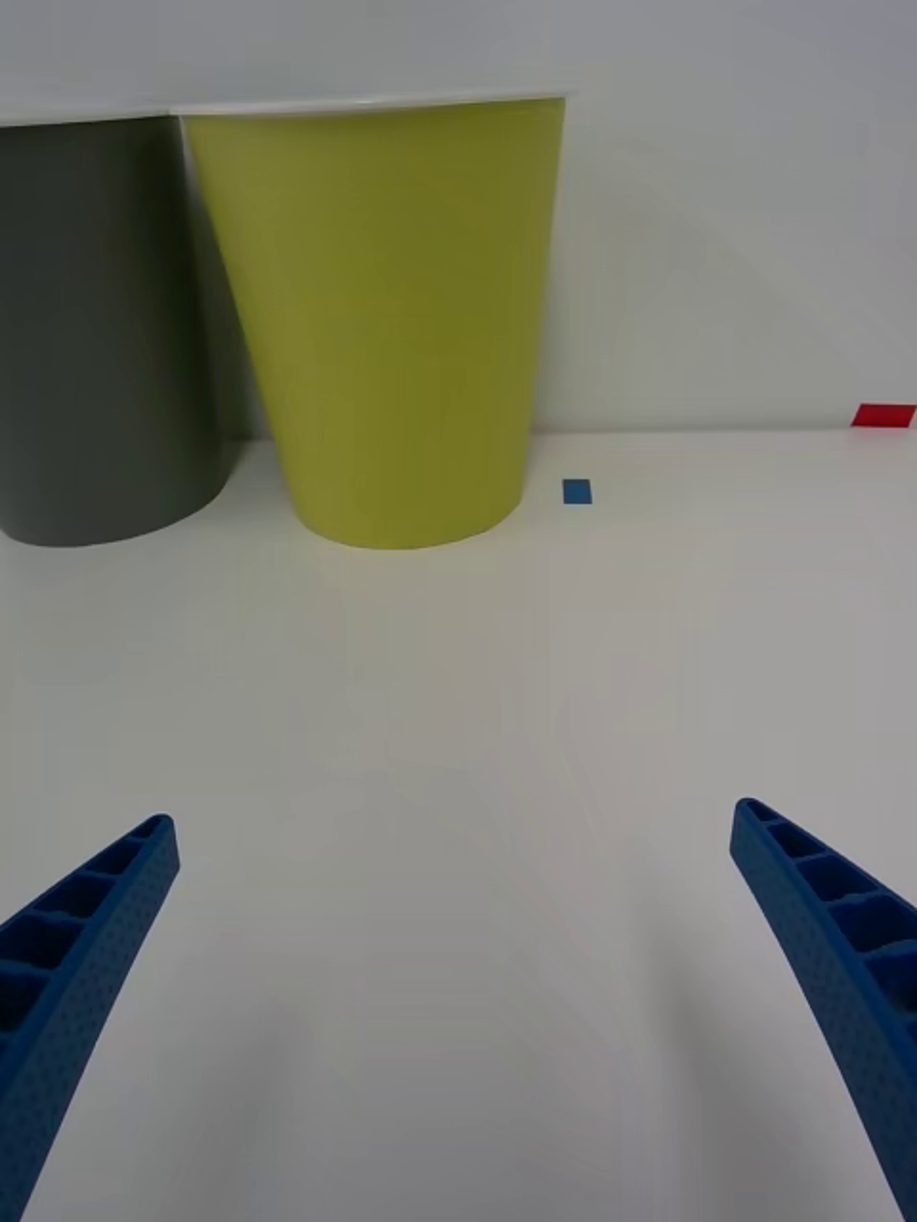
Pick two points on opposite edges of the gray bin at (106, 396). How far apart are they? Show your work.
Actual span ≈ 23.0 cm
Edges: (86, 122), (115, 539)
Span in pixels = √((115 - 86)² + (539 - 122)²) = 418 px
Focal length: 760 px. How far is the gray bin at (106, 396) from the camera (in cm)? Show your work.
Depth = focal length × actual span / span in pixels = 760 × 23.0 / 418 = 41.8 cm
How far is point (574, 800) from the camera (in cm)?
29.6
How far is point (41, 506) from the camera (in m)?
0.461
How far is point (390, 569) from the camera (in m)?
0.443
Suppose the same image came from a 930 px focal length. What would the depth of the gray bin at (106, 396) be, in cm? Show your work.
Depth = focal length × actual span / span in pixels = 930 × 23.0 / 418 = 51.2 cm
